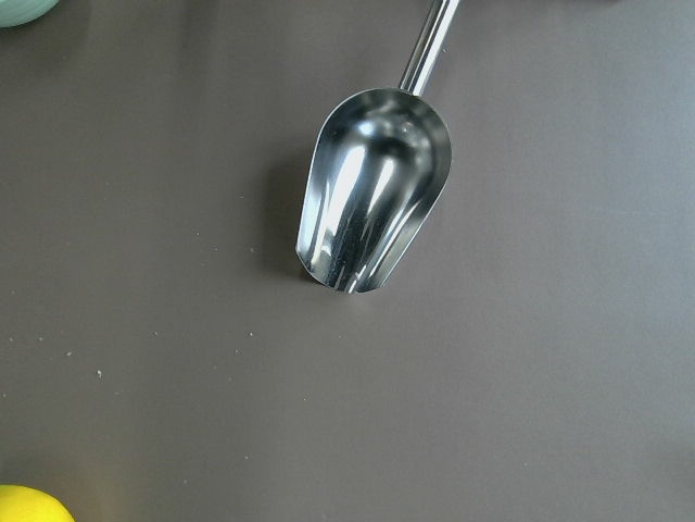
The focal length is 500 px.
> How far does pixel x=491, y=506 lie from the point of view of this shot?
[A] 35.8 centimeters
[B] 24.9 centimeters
A
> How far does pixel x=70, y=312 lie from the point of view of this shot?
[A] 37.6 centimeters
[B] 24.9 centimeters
A
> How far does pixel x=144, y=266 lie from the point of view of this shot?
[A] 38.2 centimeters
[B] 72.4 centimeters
A
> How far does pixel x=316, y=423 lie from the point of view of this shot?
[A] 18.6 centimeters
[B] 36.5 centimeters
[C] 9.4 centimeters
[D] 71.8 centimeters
B
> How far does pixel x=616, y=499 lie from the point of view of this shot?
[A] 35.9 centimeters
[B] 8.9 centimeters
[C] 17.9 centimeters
A
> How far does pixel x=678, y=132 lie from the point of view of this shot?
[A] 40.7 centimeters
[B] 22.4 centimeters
A
